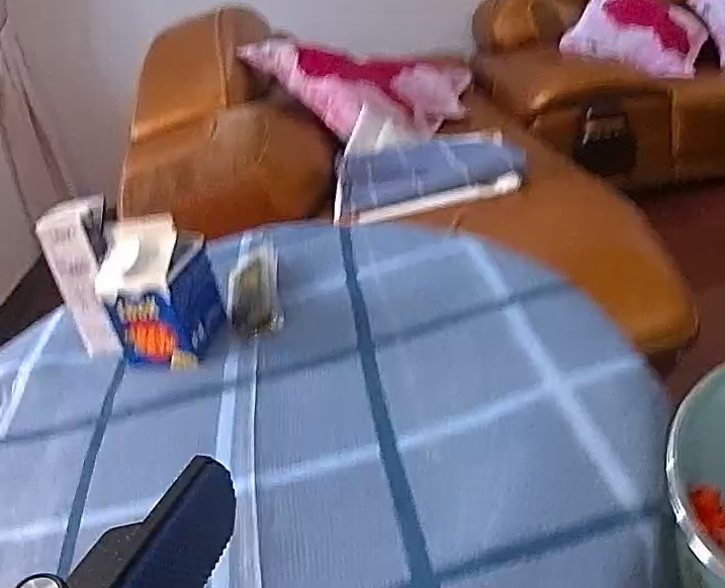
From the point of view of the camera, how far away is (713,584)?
24.3 cm

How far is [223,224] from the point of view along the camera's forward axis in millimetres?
1247

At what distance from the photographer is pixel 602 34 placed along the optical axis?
1966mm

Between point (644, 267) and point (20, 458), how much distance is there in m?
0.88

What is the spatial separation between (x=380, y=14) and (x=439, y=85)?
31.85 inches

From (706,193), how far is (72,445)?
6.703 feet

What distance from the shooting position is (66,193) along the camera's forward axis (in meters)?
2.48

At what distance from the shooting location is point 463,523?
0.28 m

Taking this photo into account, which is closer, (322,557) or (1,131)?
(322,557)

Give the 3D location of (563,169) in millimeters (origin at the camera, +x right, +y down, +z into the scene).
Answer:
(423, -269, 1263)

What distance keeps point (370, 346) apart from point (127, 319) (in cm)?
19.5

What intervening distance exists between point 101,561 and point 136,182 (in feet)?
4.15

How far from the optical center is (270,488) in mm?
344

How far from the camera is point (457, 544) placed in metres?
0.28

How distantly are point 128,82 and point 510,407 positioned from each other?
2615mm

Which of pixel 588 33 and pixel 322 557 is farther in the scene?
pixel 588 33

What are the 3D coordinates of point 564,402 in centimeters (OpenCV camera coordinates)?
(11.3, 6.2, 33.6)

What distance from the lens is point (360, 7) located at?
2.45 meters

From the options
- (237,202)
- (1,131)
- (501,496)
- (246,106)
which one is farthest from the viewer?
(1,131)

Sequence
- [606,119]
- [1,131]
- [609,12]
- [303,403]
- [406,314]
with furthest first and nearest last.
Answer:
1. [1,131]
2. [609,12]
3. [606,119]
4. [406,314]
5. [303,403]

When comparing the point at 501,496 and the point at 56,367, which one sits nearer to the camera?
the point at 501,496

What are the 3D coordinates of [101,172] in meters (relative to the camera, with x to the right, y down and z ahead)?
(-1.210, -0.540, 2.647)

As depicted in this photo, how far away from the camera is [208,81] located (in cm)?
140.0
